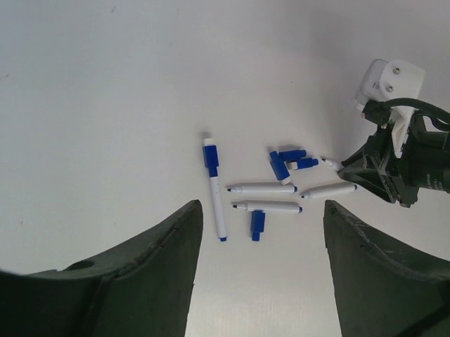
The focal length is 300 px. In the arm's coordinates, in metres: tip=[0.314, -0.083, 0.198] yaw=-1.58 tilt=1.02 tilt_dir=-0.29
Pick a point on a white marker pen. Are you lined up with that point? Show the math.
White marker pen: at (246, 189)
Spot straight below the gripper: (191, 199)
Error right in the image ≈ 0.060 m
Error up in the image ≈ 0.012 m
Image right, in the arm's axes = (cos(yaw), sin(yaw)) = (cos(-1.58), sin(-1.58)) = (-0.009, -1.000)
Image up, in the arm's axes = (-sin(yaw), cos(yaw)) = (1.000, -0.009)
Move = error right × image right + error up × image up = 0.060 × (-0.009, -1.000) + 0.012 × (1.000, -0.009) = (0.011, -0.060) m
New position = tip + move = (0.314, -0.083) + (0.011, -0.060) = (0.325, -0.143) m
Distance to move = √(0.011² + (-0.060)²) = 0.061 m
Lined up (within 0.02 m)? 0.061 ≥ 0.02, so no
